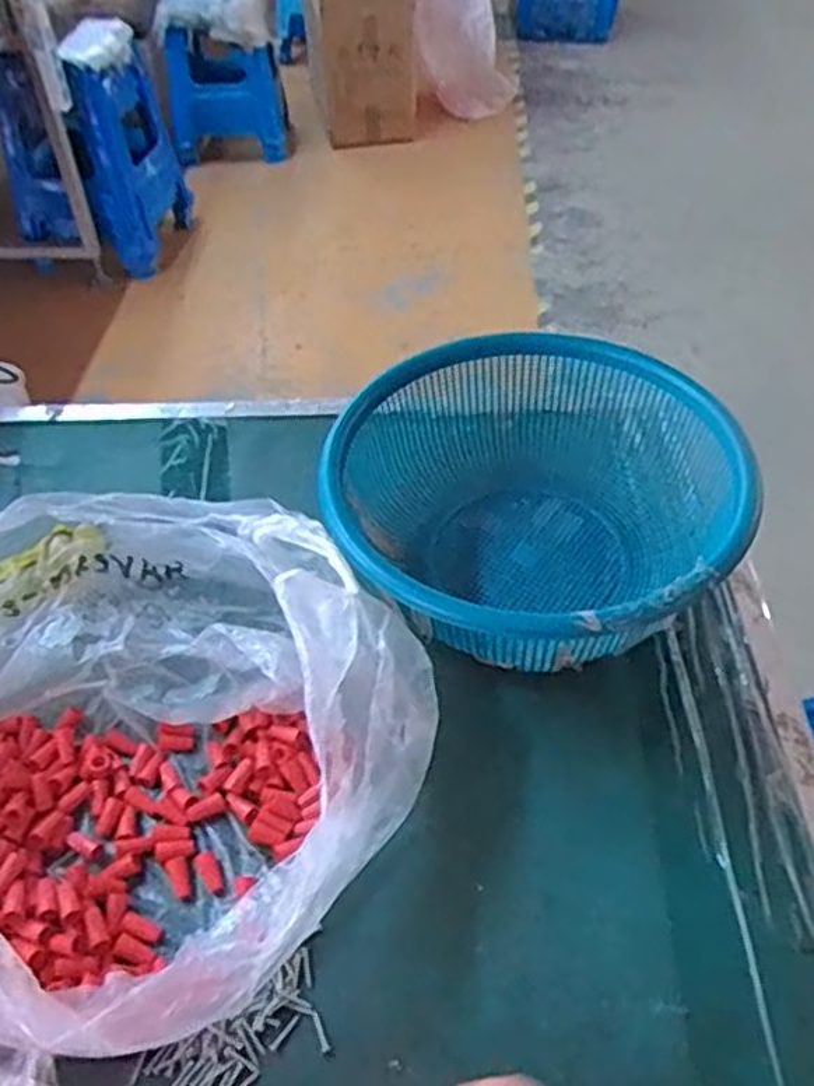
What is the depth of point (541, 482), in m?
0.563
